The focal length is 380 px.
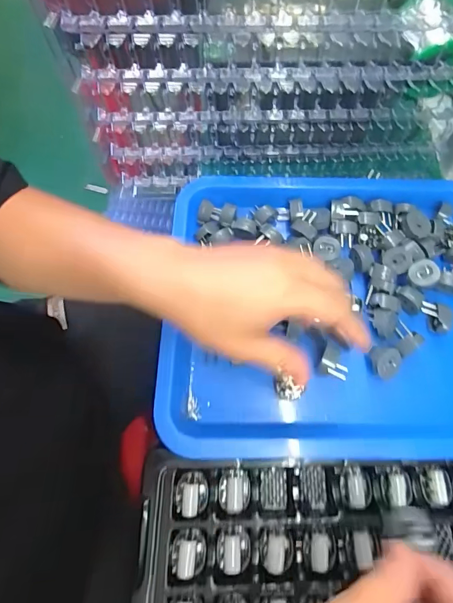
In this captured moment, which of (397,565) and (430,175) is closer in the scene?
(397,565)

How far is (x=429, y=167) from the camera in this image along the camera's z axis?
1.273 ft

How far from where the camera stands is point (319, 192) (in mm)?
395

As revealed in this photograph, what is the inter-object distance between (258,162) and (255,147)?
0.022 meters

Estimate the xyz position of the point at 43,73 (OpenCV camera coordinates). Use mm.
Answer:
(-794, -1004, 1548)

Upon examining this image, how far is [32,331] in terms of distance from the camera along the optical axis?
1.296 ft

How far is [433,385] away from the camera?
36.5cm

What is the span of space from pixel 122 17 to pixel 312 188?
0.787 feet

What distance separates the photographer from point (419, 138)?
0.353 metres

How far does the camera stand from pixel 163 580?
320mm

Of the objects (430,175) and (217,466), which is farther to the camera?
(430,175)

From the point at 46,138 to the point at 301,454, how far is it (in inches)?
78.73

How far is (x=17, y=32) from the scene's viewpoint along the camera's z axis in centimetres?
143.3

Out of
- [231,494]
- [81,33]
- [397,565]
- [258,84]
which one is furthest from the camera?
[231,494]

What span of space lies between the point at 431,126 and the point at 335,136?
9.6cm

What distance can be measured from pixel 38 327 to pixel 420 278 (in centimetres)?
37.7

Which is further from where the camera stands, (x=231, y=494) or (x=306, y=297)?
(x=231, y=494)

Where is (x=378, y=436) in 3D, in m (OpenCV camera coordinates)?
(0.127, 0.104, 0.332)

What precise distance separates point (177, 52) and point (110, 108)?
87 millimetres

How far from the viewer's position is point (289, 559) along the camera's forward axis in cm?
33.6

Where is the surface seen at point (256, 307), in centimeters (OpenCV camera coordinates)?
(2.1, 0.0, 25.7)

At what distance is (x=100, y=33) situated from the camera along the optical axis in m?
0.265

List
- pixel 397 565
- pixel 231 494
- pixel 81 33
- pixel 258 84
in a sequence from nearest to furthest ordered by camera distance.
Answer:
pixel 397 565
pixel 81 33
pixel 258 84
pixel 231 494
